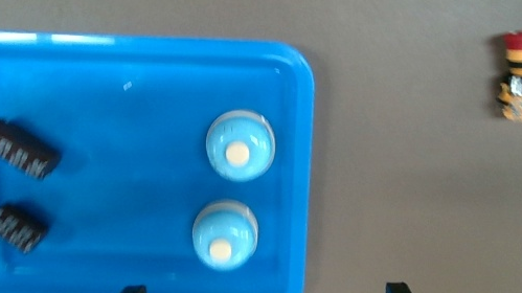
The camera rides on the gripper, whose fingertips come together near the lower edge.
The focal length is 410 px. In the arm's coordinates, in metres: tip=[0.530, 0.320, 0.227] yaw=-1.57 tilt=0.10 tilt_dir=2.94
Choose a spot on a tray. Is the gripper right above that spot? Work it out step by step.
Tray: pixel (127, 106)
Going straight down, the gripper lands at: (283, 156)
Error right in the image: about -0.145 m
Error up in the image: about 0.050 m
Image right, in the arm's axes = (cos(yaw), sin(yaw)) = (cos(-1.57), sin(-1.57)) = (0.001, -1.000)
Image up, in the arm's axes = (-sin(yaw), cos(yaw)) = (1.000, 0.001)
Move = error right * image right + error up * image up = -0.145 * (0.001, -1.000) + 0.050 * (1.000, 0.001) = (0.050, 0.145) m
New position = tip + move = (0.530, 0.320) + (0.050, 0.145) = (0.580, 0.465) m
Length of the move = sqrt(0.050^2 + 0.145^2) = 0.153 m
Lined up (within 0.02 m)? 0.153 >= 0.02, so no
